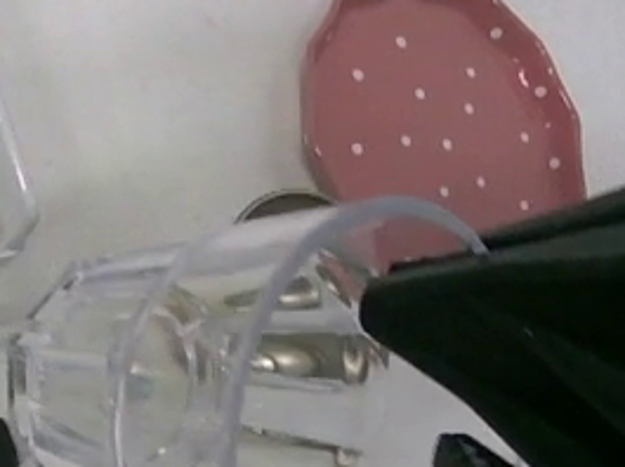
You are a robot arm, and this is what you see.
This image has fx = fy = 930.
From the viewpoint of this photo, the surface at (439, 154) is 21 inches away.
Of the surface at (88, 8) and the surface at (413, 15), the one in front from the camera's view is the surface at (88, 8).
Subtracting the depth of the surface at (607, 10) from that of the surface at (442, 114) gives -5 inches.
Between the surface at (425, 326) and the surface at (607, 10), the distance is 21 inches.
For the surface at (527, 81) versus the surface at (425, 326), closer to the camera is the surface at (425, 326).
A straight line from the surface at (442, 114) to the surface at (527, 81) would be 3 inches long.
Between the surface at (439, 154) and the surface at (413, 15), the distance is 3 inches.
